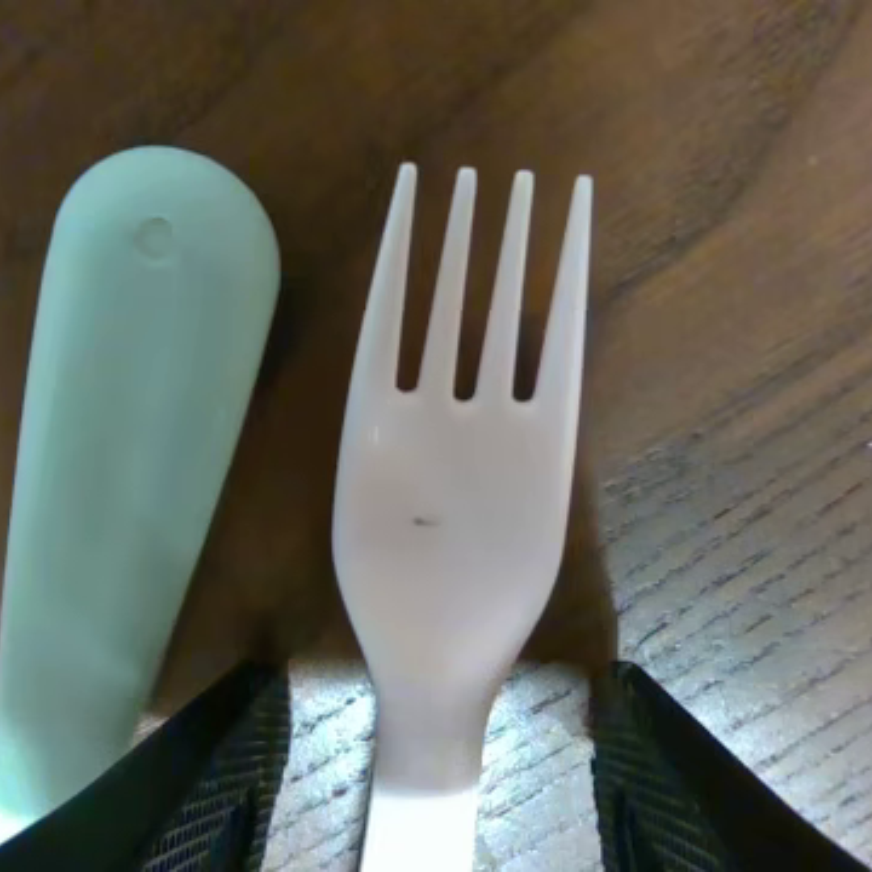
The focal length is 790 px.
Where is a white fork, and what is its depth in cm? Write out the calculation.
Position in the image: (456, 463)
Opposite edges: (336, 510), (565, 532)
Size in the image = √((565 − 336)² + (532 − 510)²) = 230 px
Real size ≈ 2.6 cm
Distance = focal length × real size / size in the image = 790 × 2.6 / 230 = 8.9 cm
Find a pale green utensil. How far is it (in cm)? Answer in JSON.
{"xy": [161, 262], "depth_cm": 7.7}
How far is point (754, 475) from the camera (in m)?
0.091
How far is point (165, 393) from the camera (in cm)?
8.1
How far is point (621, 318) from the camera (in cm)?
8.6
